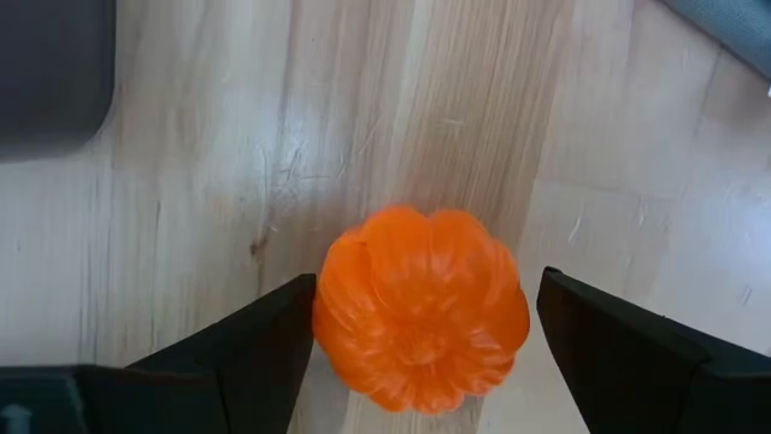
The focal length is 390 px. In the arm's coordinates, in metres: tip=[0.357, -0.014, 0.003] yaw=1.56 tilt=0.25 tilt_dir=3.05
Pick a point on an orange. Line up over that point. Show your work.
Orange: at (419, 306)
Going straight down, the gripper lands at: (425, 288)
Gap right in the picture: about -0.004 m
Gap up in the picture: about 0.004 m
Picture right, in the arm's axes = (cos(yaw), sin(yaw)) = (cos(1.56), sin(1.56)) = (0.011, 1.000)
Picture up, in the arm's axes = (-sin(yaw), cos(yaw)) = (-1.000, 0.011)
Move = gap right * picture right + gap up * picture up = -0.004 * (0.011, 1.000) + 0.004 * (-1.000, 0.011) = (-0.004, -0.004) m
New position = tip + move = (0.357, -0.014) + (-0.004, -0.004) = (0.353, -0.018) m
Length of the move = sqrt((-0.004)^2 + (-0.004)^2) = 0.006 m
Already lined up (within 0.02 m)? 0.006 < 0.02, so yes
